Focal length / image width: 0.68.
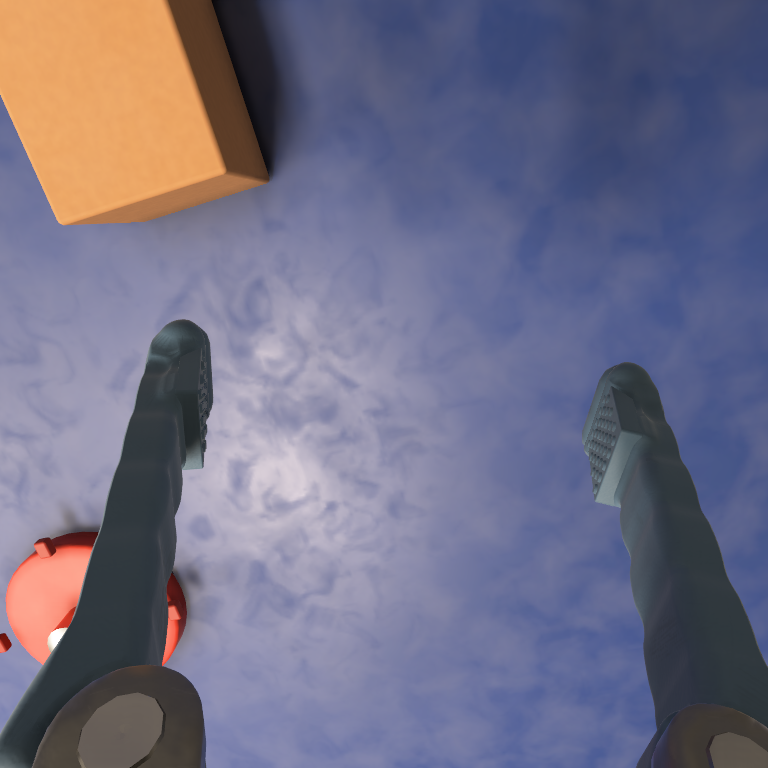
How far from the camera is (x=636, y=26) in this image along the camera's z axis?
11.88 inches

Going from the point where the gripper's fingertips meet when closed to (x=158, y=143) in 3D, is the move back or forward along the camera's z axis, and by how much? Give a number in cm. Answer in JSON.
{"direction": "forward", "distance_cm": 6.9}

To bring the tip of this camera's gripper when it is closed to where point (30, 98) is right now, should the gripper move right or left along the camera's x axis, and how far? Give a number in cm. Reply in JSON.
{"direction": "left", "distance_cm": 16.8}

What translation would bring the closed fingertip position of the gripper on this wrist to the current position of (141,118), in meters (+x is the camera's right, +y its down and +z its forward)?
(-0.118, -0.122, 0.065)

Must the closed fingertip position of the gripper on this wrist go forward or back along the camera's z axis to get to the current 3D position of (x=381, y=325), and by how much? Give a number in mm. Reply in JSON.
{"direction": "forward", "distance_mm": 184}

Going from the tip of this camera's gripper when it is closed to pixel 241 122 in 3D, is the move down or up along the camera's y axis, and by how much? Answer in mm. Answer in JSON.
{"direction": "up", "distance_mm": 147}

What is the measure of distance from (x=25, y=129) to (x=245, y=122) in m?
0.11

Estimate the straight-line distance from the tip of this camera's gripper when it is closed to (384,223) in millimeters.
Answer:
193

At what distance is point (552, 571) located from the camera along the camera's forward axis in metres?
0.42

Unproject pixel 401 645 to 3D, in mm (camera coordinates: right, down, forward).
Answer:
(15, 221, 445)

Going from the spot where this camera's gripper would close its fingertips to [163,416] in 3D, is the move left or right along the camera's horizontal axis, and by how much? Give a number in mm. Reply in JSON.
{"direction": "left", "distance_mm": 59}

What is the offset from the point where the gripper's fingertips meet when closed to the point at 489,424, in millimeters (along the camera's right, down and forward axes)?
(70, 30, 204)

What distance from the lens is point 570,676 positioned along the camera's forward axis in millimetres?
450

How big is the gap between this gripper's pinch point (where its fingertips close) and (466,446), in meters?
0.22

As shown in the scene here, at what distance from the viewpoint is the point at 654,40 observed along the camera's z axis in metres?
0.30

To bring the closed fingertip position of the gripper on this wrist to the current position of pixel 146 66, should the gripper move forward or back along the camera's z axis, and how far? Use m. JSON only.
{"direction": "forward", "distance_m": 0.059}

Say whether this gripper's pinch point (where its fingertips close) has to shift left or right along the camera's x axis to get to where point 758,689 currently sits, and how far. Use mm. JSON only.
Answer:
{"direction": "right", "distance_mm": 49}

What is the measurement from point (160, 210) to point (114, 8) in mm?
102

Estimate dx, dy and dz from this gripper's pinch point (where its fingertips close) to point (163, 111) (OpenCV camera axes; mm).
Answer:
(-107, -124, 64)

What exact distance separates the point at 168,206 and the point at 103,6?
0.316 ft
